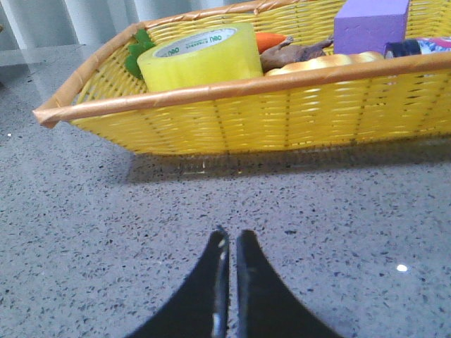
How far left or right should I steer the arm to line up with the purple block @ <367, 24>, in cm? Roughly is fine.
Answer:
right 13 cm
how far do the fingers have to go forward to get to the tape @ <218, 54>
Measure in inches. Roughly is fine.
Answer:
about 8 in
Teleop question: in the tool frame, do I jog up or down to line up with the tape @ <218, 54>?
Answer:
up
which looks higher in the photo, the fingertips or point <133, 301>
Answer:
the fingertips
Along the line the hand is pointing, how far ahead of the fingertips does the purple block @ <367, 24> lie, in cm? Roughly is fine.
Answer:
about 25 cm
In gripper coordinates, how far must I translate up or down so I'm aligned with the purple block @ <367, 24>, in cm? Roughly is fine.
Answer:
up 8 cm
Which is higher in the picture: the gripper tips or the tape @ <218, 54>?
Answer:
the tape @ <218, 54>
